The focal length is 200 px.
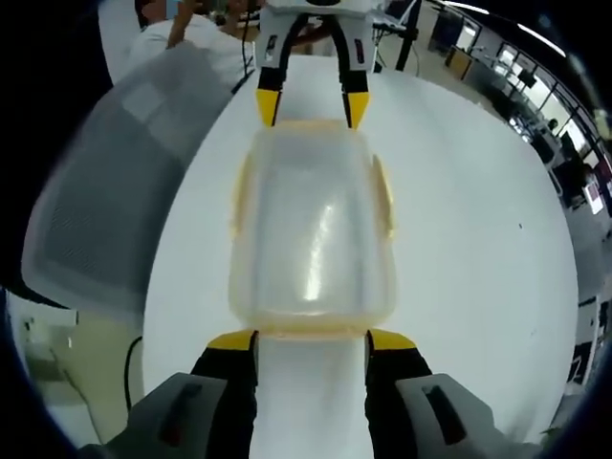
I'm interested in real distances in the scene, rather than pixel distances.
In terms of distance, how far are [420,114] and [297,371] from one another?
1.575 ft

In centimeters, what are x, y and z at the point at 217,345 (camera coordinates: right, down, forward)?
(-4.5, 5.4, 8.1)

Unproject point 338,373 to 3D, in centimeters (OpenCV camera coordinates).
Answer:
(2.9, 13.3, 16.3)

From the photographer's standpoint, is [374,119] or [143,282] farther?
[374,119]

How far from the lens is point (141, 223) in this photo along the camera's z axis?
0.20 metres

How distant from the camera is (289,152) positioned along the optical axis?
0.24 m

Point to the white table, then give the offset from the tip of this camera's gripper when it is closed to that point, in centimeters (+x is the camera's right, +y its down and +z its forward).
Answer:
[478, 220], offset (24.9, -7.9, 10.3)

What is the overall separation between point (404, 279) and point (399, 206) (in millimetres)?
91

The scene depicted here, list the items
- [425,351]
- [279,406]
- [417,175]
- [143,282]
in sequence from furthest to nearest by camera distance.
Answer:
[417,175]
[143,282]
[425,351]
[279,406]

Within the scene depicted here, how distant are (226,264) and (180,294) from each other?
0.07m

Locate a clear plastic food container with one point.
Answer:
(311,229)

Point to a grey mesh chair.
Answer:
(96, 191)

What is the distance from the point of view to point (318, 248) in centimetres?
19.1

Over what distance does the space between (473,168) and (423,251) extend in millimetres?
237

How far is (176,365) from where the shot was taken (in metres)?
0.15

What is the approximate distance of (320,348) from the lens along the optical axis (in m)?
0.17

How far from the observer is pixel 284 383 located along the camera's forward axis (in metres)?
0.16

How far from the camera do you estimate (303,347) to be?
0.17 m

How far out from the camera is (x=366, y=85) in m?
0.15

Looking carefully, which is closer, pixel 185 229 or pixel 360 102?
pixel 360 102
